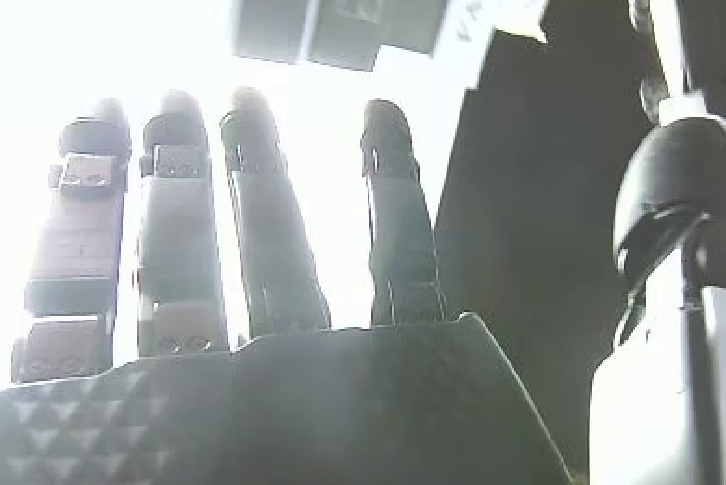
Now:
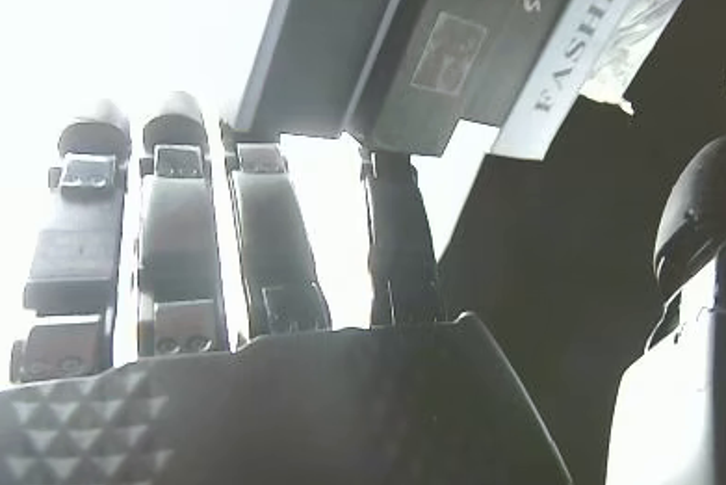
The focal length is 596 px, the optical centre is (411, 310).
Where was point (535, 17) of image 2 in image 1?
out of view
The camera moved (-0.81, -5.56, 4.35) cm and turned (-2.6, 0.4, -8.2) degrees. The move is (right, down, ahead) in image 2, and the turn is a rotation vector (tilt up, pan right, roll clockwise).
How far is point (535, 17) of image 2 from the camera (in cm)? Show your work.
Same point in image 1: out of view, so can't triangulate
Depth by eye ≈ 18.0 cm
